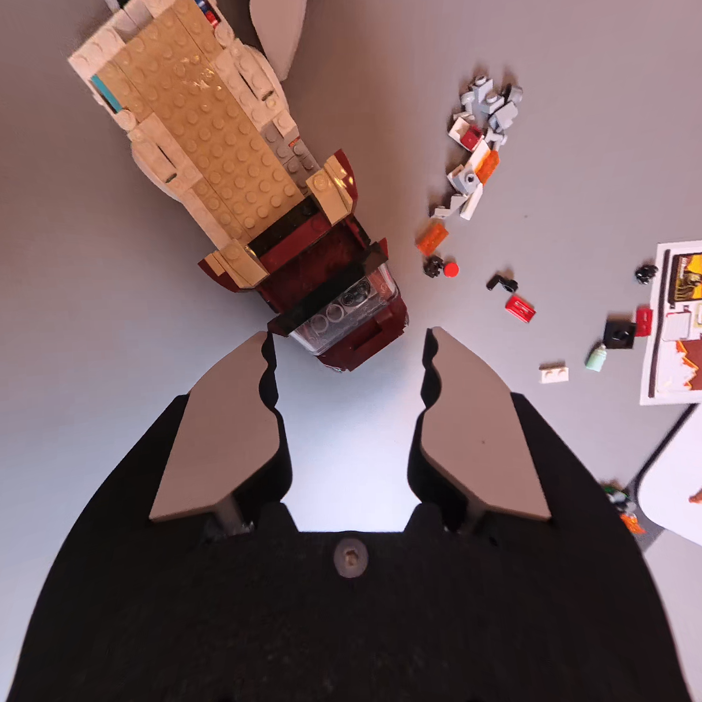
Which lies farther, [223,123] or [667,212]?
[667,212]

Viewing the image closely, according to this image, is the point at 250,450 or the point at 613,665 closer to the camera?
the point at 613,665

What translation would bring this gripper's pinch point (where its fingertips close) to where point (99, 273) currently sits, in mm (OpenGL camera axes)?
(-137, 34, -17)

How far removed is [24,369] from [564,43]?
13.37 inches

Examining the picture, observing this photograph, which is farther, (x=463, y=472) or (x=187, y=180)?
(x=187, y=180)

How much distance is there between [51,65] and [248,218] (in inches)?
4.82

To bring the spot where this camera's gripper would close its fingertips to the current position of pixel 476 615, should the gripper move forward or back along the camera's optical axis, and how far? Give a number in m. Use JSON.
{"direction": "back", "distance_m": 0.101}

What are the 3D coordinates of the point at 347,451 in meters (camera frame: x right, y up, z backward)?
(-0.002, -0.064, -0.189)

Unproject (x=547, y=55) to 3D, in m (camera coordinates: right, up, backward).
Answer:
(0.100, 0.150, -0.149)

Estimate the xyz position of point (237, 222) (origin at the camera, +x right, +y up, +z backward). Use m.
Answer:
(-0.053, 0.060, -0.138)

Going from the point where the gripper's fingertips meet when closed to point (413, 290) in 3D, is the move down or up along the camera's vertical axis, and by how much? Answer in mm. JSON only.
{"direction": "up", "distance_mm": 27}

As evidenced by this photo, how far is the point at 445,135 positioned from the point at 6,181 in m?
0.23

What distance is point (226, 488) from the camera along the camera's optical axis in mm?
64

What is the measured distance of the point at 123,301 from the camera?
0.541 feet

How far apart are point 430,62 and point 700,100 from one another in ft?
0.48

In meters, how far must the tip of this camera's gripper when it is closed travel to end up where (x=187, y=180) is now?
0.10

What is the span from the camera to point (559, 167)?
0.524 ft

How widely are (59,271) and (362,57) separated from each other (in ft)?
0.64

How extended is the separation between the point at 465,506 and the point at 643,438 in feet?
0.70

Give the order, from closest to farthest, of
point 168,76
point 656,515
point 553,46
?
point 168,76 < point 553,46 < point 656,515

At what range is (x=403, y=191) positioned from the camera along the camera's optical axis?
0.523ft

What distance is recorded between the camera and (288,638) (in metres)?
0.04

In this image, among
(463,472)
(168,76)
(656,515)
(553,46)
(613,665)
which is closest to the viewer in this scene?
(613,665)

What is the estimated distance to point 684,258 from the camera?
0.563 feet

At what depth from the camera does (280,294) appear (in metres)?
0.13

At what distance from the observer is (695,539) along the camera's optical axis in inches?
8.12

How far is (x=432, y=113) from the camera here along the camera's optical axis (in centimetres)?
15.2
